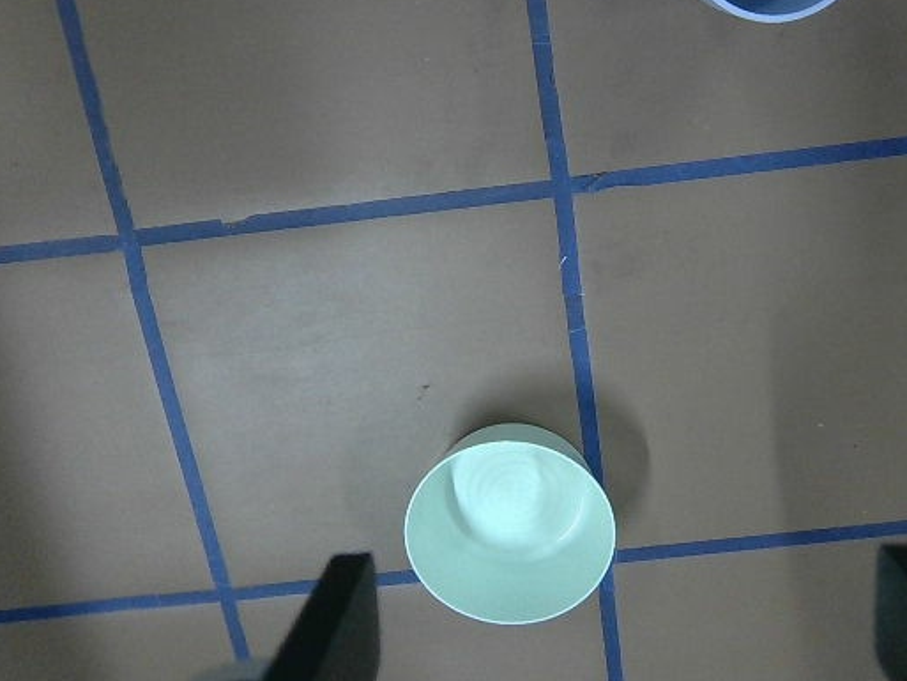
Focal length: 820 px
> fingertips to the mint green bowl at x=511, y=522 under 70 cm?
yes
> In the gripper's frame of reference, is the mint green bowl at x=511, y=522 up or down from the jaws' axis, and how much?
down 13.5 cm
